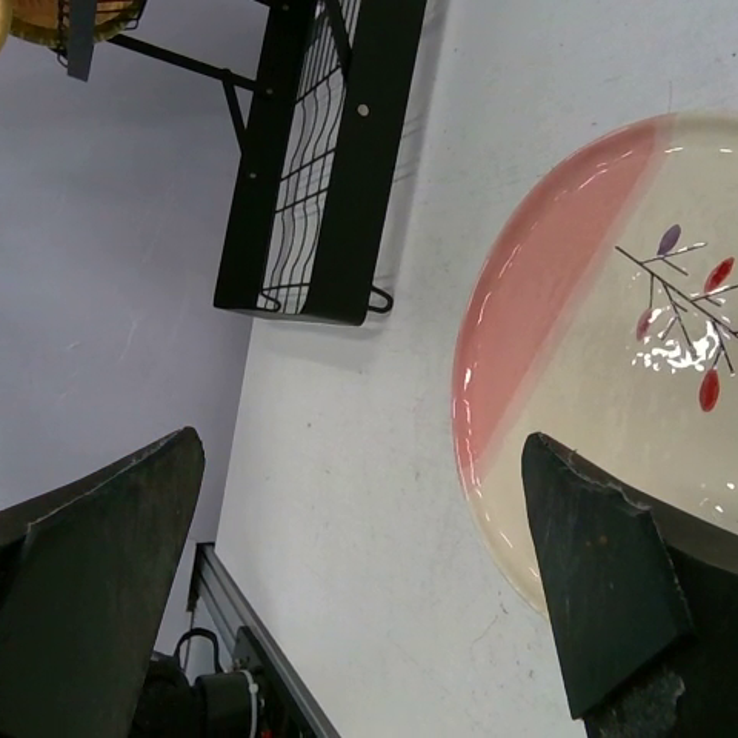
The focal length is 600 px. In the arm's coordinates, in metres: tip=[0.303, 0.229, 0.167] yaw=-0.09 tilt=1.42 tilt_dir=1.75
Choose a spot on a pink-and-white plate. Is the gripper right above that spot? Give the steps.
Pink-and-white plate: pixel (671, 315)
Going straight down, the gripper lands at: (692, 495)
Offset right in the image ≈ 0.007 m (as if seen from straight overhead; perspective puts the point's pixel left of the landing spot)
Offset up in the image ≈ 0.067 m
Image right, in the arm's axes = (cos(yaw), sin(yaw)) = (cos(-0.09), sin(-0.09)) = (0.996, -0.090)
Image up, in the arm's axes = (-sin(yaw), cos(yaw)) = (0.090, 0.996)
Move = offset right * image right + offset up * image up = 0.007 * (0.996, -0.090) + 0.067 * (0.090, 0.996) = (0.013, 0.066) m
Goal = tip + move = (0.303, 0.229) + (0.013, 0.066) = (0.316, 0.295) m
Distance to move = sqrt(0.013^2 + 0.066^2) = 0.067 m
Lined up (within 0.02 m)? 0.067 >= 0.02, so no
